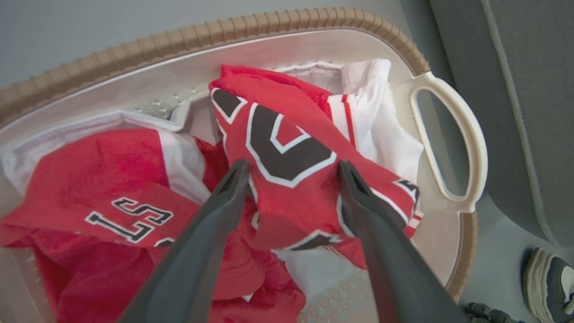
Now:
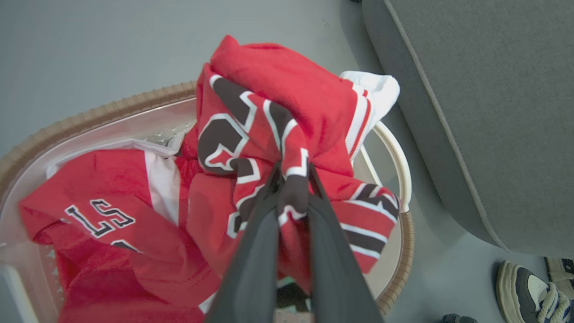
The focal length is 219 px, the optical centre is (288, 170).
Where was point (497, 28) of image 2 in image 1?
out of view
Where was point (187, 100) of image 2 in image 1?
[199, 53]
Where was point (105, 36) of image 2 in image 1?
out of view
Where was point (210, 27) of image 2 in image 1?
out of view
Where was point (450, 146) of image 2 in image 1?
[514, 122]
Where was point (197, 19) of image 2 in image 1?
out of view
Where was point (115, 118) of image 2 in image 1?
[100, 78]
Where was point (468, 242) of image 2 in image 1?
[504, 228]
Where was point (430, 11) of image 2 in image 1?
out of view
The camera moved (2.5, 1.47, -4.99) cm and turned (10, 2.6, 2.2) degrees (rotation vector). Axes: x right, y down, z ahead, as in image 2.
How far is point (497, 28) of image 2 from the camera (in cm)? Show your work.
Match in image 1: out of view, so can't triangulate
Depth by eye ≈ 25.4 cm
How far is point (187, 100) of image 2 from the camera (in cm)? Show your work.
Match in image 1: (199, 53)
Lens distortion: small
Without the rotation = (199, 53) rotated by (-10, -2.6, -2.2) degrees = (191, 100)
Parallax in x = 191 - 187 = 4 px, too small to triangulate
Depth by eye ≈ 19.3 cm
